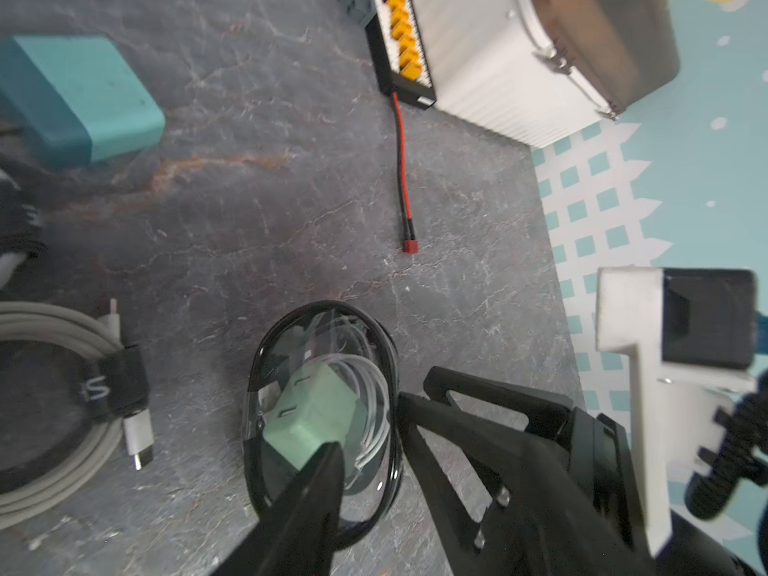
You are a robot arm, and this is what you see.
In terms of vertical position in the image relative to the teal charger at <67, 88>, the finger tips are further down.
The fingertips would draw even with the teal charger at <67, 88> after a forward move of 0.088 m.
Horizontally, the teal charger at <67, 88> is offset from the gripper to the left.
